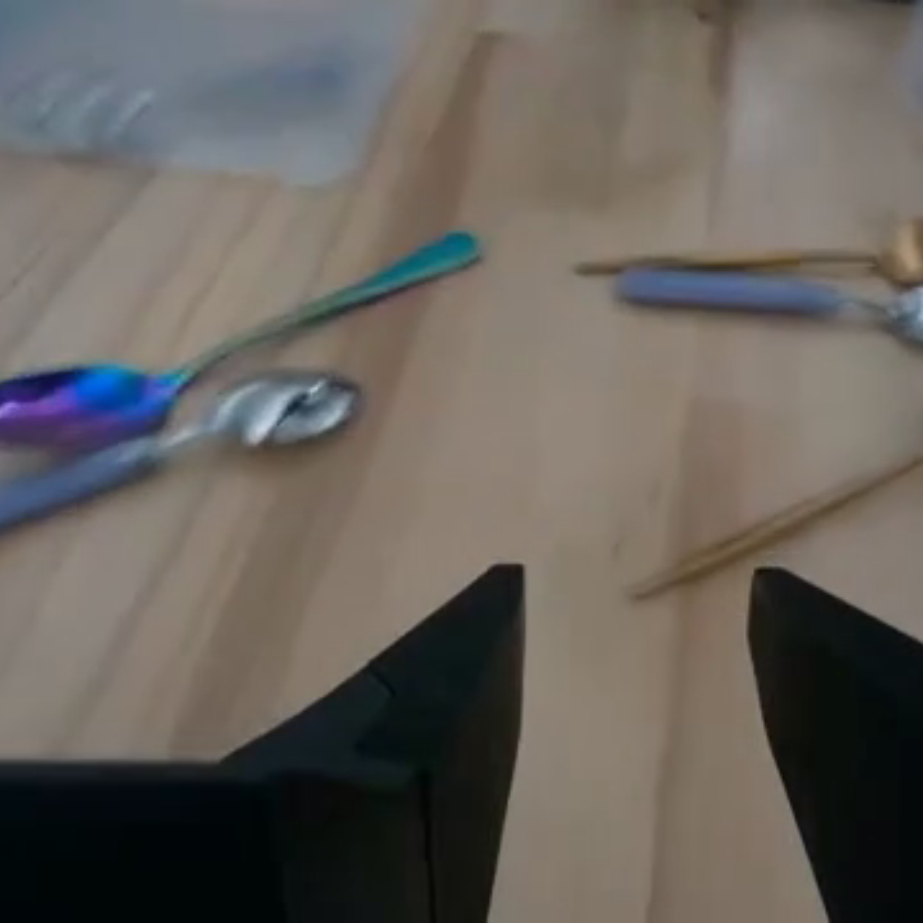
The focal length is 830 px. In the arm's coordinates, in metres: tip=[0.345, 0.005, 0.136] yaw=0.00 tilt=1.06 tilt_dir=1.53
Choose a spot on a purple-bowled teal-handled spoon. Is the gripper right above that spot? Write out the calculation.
Purple-bowled teal-handled spoon: pixel (83, 408)
Going straight down, the gripper lands at: (573, 892)
Gap right in the picture ≈ -0.166 m
Gap up in the picture ≈ 0.137 m
Picture right, in the arm's axes = (cos(yaw), sin(yaw)) = (cos(0.00), sin(0.00)) = (1.000, 0.000)
Picture up, in the arm's axes = (-sin(yaw), cos(yaw)) = (0.000, 1.000)
Move = gap right · picture right + gap up · picture up = -0.166 · (1.000, 0.000) + 0.137 · (0.000, 1.000) = (-0.166, 0.137) m
New position = tip + move = (0.345, 0.005) + (-0.166, 0.137) = (0.179, 0.142) m
Distance to move = √((-0.166)² + 0.137²) = 0.215 m
Lined up (within 0.02 m)? 0.215 ≥ 0.02, so no
